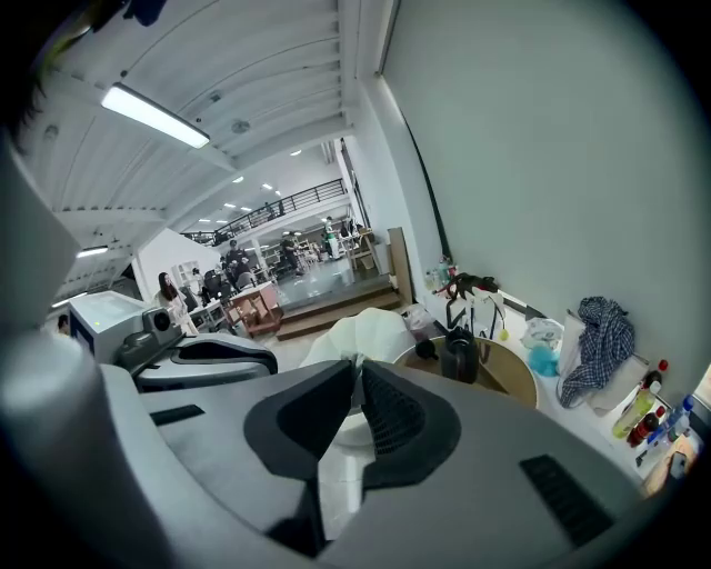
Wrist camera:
- how far the surface at <450, 353> from the surface at <389, 150>
Report lengths in inches. Number only.
= 61.1
- Say the depth of the surface at <450, 353>. Report lengths in inches. Number only.
= 18.8
- What's the depth to the surface at <397, 197> in inches? Number only.
= 59.2
